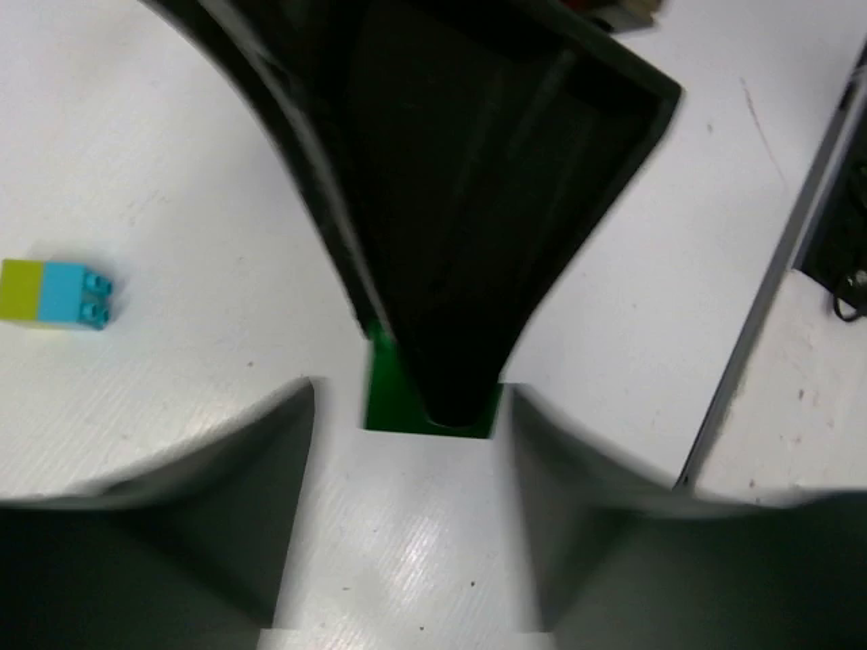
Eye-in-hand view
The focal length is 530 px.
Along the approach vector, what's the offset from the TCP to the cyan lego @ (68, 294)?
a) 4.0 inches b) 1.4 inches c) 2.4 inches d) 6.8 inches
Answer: a
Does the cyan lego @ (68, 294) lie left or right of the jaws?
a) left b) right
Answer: a
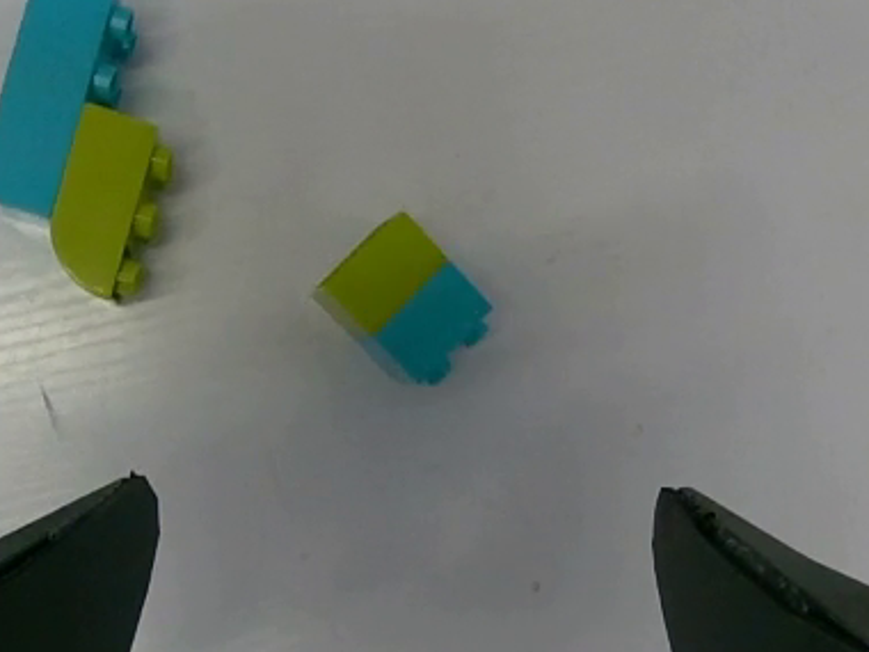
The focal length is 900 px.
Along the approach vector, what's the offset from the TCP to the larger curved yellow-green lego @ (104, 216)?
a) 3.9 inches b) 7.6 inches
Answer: a
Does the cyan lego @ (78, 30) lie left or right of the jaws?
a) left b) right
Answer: a
